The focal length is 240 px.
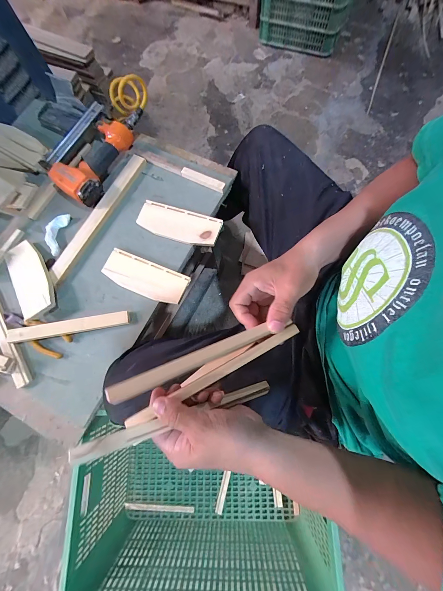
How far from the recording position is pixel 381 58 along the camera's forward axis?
1.22 m

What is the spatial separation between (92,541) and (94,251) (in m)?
0.74

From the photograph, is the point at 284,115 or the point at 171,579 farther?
the point at 284,115

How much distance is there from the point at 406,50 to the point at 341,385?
1.79 meters

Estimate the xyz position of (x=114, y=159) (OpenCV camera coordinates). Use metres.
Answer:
(-0.254, -0.323, 0.564)

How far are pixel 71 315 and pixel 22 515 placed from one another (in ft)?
2.88

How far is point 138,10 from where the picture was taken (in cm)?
144.8

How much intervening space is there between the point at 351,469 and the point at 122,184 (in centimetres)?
65.0

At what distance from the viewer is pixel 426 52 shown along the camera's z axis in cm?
119.9

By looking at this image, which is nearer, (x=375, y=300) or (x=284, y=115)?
(x=375, y=300)

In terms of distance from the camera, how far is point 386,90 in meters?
1.17

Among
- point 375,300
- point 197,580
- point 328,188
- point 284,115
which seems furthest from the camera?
point 284,115

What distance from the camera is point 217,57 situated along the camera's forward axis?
126.8 cm

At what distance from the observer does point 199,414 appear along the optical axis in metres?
0.24

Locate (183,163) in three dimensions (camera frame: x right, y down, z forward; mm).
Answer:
(-92, -317, 570)

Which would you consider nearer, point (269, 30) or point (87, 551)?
point (87, 551)

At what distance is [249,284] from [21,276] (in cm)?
49.2

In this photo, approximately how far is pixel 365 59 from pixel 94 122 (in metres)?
1.43

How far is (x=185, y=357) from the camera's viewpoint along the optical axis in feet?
0.89

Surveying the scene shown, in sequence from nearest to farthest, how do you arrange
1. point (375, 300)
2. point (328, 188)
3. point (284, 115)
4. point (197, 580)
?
point (375, 300) < point (328, 188) < point (197, 580) < point (284, 115)

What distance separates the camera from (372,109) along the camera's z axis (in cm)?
114.3

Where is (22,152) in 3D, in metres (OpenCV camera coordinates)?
(-0.492, -0.354, 0.589)

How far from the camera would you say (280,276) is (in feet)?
0.98
